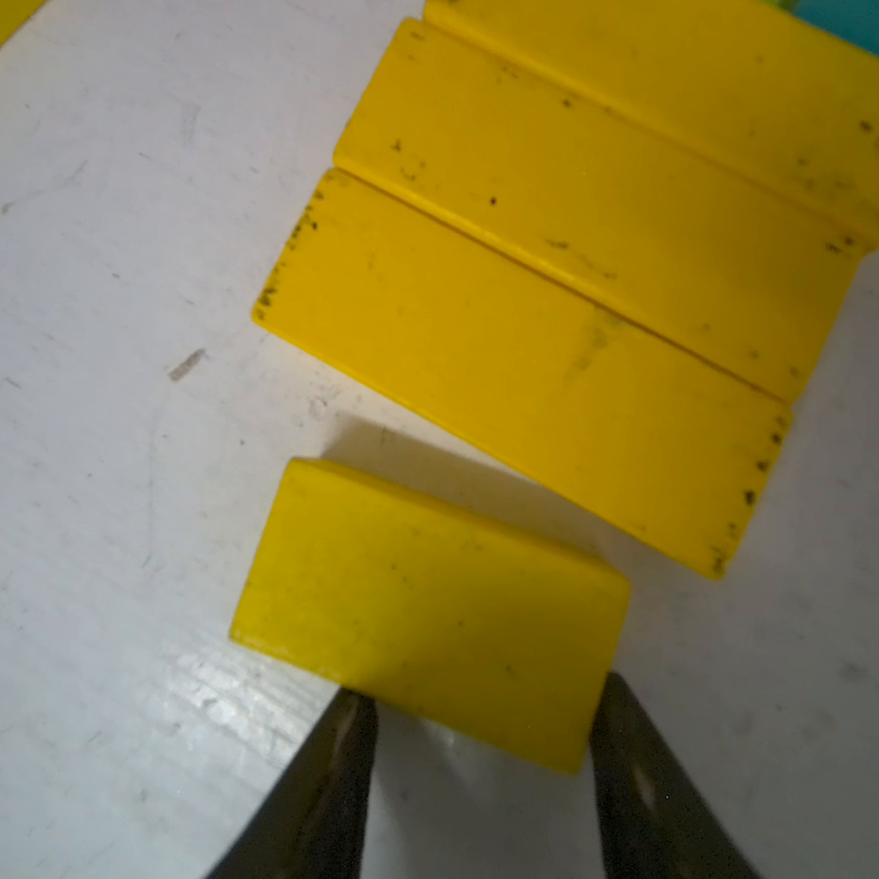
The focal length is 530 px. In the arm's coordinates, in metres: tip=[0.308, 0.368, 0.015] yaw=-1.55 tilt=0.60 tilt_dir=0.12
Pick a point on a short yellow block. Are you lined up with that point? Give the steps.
Short yellow block: at (434, 614)
Going straight down, the gripper lands at: (483, 705)
Error right in the picture ~ -0.007 m
Error up in the picture ~ 0.017 m
Picture right, in the arm's axes = (cos(yaw), sin(yaw)) = (cos(-1.55), sin(-1.55)) = (0.021, -1.000)
Picture up, in the arm's axes = (-sin(yaw), cos(yaw)) = (1.000, 0.021)
Move = error right * picture right + error up * picture up = -0.007 * (0.021, -1.000) + 0.017 * (1.000, 0.021) = (0.017, 0.007) m
Target = tip + move = (0.308, 0.368) + (0.017, 0.007) = (0.325, 0.375) m
Length of the move = sqrt(0.017**2 + 0.007**2) = 0.018 m
Lined up (within 0.02 m)? 0.018 < 0.02, so yes
